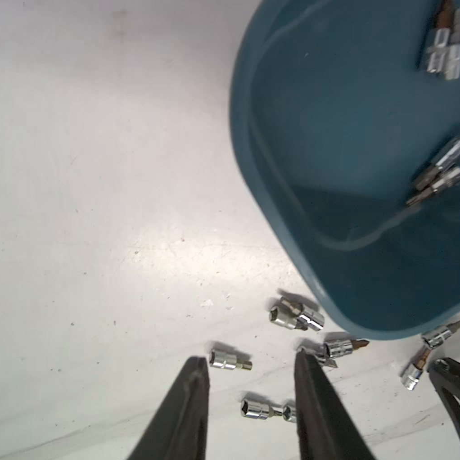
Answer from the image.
Query: how far away is the dark teal storage box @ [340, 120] from the camera in this shot
Result: 17.3 centimetres
Query: Looking at the image, how far left or right of the fingertips is the dark teal storage box?
Result: right by 6.1 centimetres
